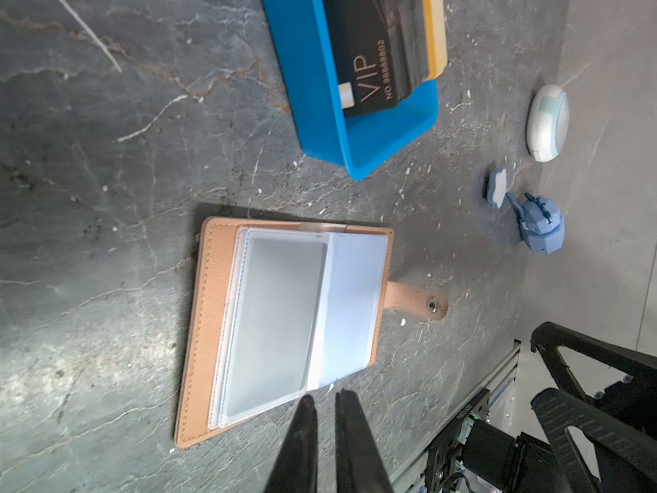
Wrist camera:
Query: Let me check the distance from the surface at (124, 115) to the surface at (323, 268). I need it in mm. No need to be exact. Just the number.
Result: 126
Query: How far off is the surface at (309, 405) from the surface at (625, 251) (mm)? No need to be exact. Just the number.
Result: 736
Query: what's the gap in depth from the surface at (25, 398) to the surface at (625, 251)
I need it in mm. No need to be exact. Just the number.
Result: 477
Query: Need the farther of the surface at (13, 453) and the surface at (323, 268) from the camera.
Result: surface at (323, 268)
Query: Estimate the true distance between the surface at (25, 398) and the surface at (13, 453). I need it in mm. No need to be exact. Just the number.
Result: 18
